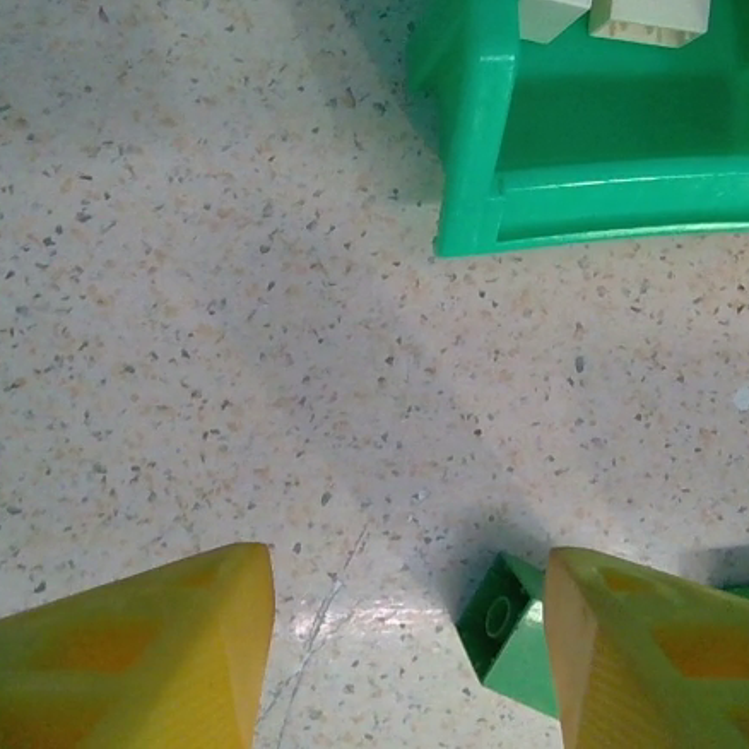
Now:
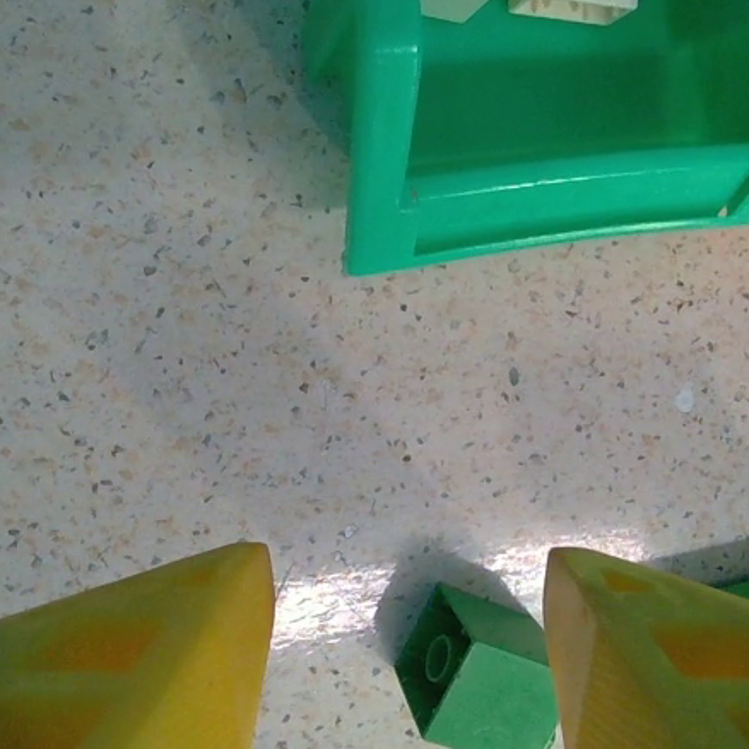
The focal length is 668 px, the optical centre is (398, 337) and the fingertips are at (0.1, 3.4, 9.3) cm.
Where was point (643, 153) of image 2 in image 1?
[708, 158]
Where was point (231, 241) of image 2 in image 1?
[335, 227]
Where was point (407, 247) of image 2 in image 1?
[491, 233]
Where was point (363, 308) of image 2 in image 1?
[446, 293]
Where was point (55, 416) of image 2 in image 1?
[177, 370]
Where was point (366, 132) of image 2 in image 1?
[465, 127]
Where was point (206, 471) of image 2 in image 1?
[300, 428]
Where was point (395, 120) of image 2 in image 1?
[491, 117]
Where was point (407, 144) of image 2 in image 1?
[499, 139]
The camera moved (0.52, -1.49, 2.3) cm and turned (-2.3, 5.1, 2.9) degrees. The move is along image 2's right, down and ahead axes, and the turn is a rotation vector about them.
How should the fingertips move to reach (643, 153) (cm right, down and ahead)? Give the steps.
In image 1: (708, 158)
Lens distortion: small
With the camera's turn undone = (708, 158) rotated by (2.3, -5.1, -2.9) degrees = (632, 122)
Parallax in y = 122 - 153 = -31 px
Pixels from centre = 122 - 337 = -215 px
Depth = (focal length * move down - pixels from centre * move ahead) / parallax = (668 * (-1.49) - (-215) * 2.3) / (-31) = (-995.32 - (-494.5)) / (-31) = -500.82 / (-31) = 16.2 cm
Right of the camera = (x - centre x) * depth / focal length = (643 - 398) * 16.2 / 668 = 5.9 cm
Down from the camera = (y - centre y) * depth / focal length = (153 - 337) * 16.2 / 668 = -4.5 cm
Offset = (right, down, depth) - fingertips = (5.9, -4.5, 16.2) - (0.1, 3.4, 9.3) = (5.8, -7.9, 6.9) cm
Between the fingers? no
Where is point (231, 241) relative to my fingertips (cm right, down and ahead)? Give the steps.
In image 1: (335, 227)
Lens distortion: small
With the camera's turn undone = (335, 227) rotated by (2.3, -5.1, -2.9) degrees = (267, 203)
Parallax in y = 203 - 241 = -38 px
Pixels from centre = 203 - 337 = -134 px
Depth = (focal length * move down - pixels from centre * move ahead) / parallax = (668 * (-1.49) - (-134) * 2.3) / (-38) = (-995.32 - (-308.2)) / (-38) = -687.12 / (-38) = 18.1 cm
Right of the camera = (x - centre x) * depth / focal length = (231 - 398) * 18.1 / 668 = -4.5 cm
Down from the camera = (y - centre y) * depth / focal length = (241 - 337) * 18.1 / 668 = -2.6 cm
Offset = (right, down, depth) - fingertips = (-4.5, -2.6, 18.1) - (0.1, 3.4, 9.3) = (-4.6, -6.0, 8.8) cm
Between the fingers? no
